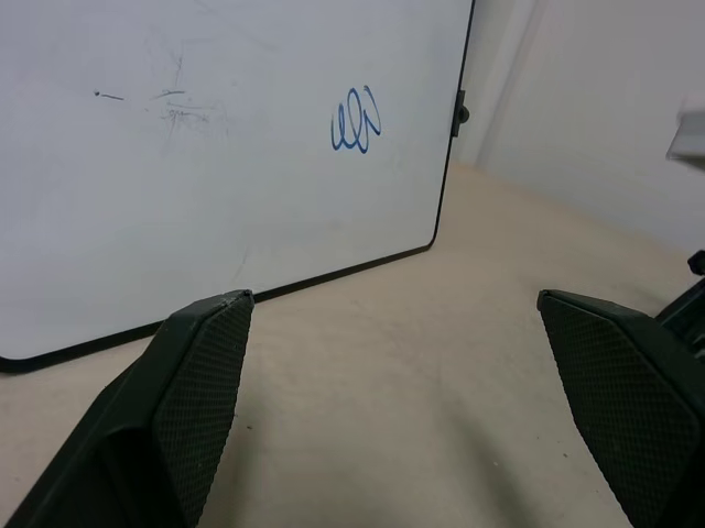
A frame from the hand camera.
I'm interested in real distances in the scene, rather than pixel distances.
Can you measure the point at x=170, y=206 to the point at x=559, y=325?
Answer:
The distance separating the point at x=170, y=206 and the point at x=559, y=325 is roughly 5.3 inches.
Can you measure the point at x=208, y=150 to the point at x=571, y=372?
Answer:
The distance separating the point at x=208, y=150 and the point at x=571, y=372 is roughly 5.6 inches.
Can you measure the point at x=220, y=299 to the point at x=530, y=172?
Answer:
The distance separating the point at x=220, y=299 and the point at x=530, y=172 is roughly 31.9 inches.
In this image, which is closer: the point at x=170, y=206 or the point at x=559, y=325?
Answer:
Looking at the point at x=170, y=206 and the point at x=559, y=325, what sits nearer the lens is the point at x=559, y=325.
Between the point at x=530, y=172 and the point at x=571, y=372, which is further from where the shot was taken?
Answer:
When the point at x=571, y=372 and the point at x=530, y=172 are compared by camera distance, the farther is the point at x=530, y=172.
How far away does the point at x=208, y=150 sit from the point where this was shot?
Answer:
In camera coordinates, the point at x=208, y=150 has a depth of 6.5 inches.
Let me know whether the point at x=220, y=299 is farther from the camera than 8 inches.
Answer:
no
